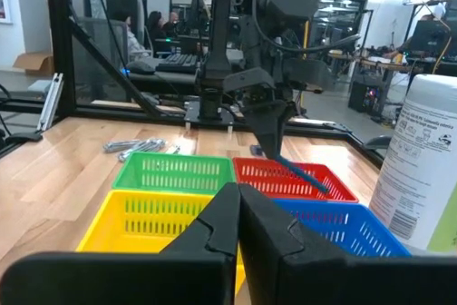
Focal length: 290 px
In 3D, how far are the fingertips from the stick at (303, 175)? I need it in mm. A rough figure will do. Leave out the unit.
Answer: 336
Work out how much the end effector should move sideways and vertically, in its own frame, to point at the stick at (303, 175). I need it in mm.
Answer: right by 117, down by 136
